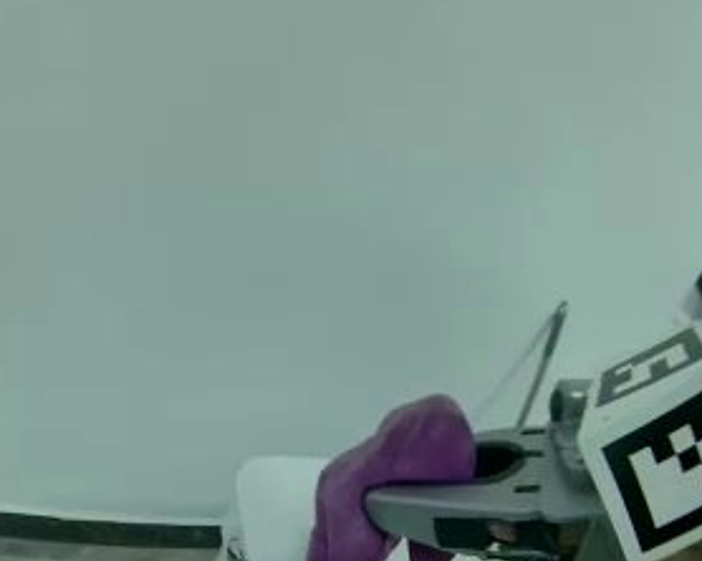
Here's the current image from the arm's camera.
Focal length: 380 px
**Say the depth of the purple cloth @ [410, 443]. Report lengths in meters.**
0.207m

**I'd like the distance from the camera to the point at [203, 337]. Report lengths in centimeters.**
50.4cm

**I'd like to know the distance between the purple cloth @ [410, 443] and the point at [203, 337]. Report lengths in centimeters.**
38.2cm

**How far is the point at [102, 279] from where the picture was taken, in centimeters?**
41.6cm

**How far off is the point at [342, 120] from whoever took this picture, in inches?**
18.9in

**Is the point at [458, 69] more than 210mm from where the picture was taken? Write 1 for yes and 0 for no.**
1

